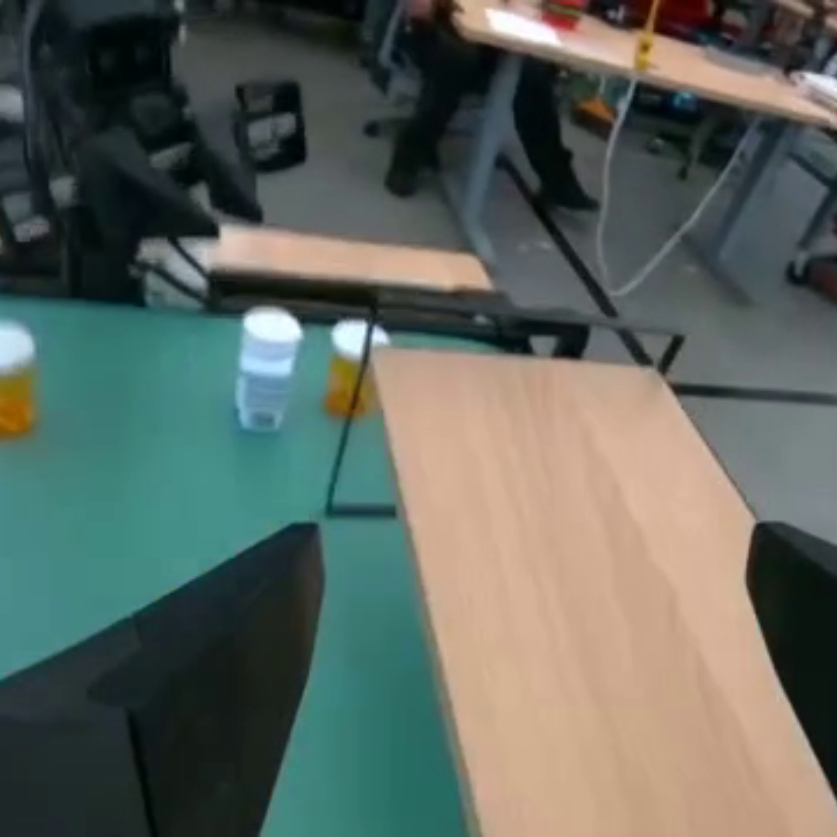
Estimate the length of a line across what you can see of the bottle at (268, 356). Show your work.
Real span ≈ 9.3 cm
Endpoints: (261, 431), (274, 306)
Apparent span = √((274 − 261)² + (431 − 306)²) = 126 px
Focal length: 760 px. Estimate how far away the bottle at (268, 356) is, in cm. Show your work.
Depth = focal length × real span / apparent span = 760 × 9.3 / 126 = 56.1 cm
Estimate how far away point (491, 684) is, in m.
0.289
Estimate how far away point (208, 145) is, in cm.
41.3
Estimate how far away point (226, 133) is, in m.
0.420
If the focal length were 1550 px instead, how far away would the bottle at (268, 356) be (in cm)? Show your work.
Depth = focal length × real span / apparent span = 1550 × 9.3 / 126 = 114.4 cm
